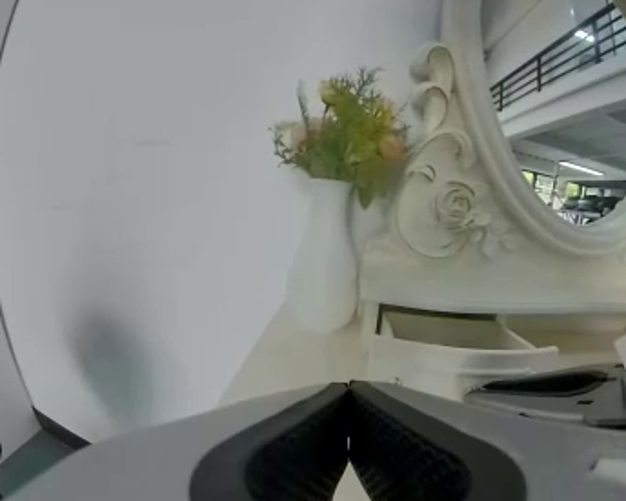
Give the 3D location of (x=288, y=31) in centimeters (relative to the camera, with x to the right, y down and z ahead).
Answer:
(-4.7, -33.2, 35.3)

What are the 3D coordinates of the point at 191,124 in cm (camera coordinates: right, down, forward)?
(-20.8, -20.8, 42.6)

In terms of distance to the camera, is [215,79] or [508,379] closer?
[508,379]

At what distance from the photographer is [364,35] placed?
1.085ft

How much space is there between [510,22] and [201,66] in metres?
0.513

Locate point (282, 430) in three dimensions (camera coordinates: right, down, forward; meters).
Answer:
(-0.010, 0.051, 0.071)

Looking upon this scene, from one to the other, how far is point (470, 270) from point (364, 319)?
0.639 feet

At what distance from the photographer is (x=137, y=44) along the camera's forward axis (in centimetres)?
40.7

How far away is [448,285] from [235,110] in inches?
16.78

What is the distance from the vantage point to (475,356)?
6.93 inches

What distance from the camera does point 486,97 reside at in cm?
30.3

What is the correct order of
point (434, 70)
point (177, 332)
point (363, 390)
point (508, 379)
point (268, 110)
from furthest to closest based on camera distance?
1. point (177, 332)
2. point (268, 110)
3. point (434, 70)
4. point (508, 379)
5. point (363, 390)

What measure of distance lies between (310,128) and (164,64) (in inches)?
13.34

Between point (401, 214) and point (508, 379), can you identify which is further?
point (401, 214)

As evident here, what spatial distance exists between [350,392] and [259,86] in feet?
1.411

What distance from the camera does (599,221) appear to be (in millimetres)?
335

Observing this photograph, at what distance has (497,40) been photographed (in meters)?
0.301

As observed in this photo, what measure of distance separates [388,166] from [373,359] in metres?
0.231

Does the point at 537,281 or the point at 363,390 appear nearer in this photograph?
the point at 363,390

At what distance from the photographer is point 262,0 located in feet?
1.141

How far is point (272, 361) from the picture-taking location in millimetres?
330

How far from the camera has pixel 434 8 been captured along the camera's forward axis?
0.297 meters

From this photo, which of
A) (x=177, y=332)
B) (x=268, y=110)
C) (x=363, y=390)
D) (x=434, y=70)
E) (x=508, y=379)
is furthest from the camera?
(x=177, y=332)
